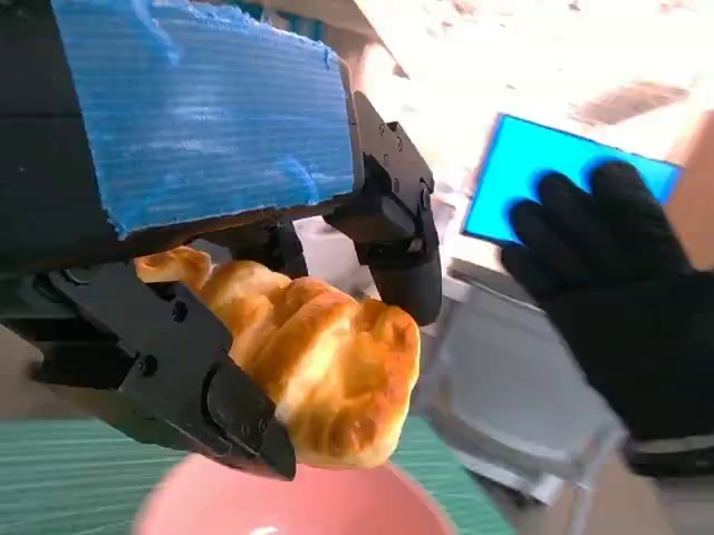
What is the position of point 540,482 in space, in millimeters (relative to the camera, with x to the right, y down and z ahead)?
(633, 725, 1485)

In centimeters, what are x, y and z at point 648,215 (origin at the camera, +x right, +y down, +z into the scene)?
(14.8, -2.8, 21.9)

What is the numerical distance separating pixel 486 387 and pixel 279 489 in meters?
0.878

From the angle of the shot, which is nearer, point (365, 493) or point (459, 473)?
point (365, 493)

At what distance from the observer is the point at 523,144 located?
1215 mm

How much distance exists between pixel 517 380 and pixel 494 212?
0.485m

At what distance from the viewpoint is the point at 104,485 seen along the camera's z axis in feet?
1.181

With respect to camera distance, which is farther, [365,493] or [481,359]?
[481,359]

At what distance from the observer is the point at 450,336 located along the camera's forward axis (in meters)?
1.095

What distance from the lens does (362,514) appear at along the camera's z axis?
0.333 metres

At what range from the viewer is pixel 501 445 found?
1.143 meters

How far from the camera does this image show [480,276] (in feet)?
3.578

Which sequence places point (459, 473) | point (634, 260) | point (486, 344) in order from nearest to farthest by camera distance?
point (634, 260) < point (459, 473) < point (486, 344)

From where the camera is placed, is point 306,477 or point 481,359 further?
point 481,359

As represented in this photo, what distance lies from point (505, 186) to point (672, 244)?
1.094 metres

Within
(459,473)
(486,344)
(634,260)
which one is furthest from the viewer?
(486,344)

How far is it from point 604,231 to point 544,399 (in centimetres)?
96.8

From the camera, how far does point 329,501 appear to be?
338 millimetres

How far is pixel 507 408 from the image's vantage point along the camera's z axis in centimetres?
110.7

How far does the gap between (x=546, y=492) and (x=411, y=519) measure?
1454mm

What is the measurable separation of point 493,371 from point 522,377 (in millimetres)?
69

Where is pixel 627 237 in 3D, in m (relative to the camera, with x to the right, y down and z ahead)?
(0.139, -0.017, 0.222)

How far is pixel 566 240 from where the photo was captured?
24.3 cm
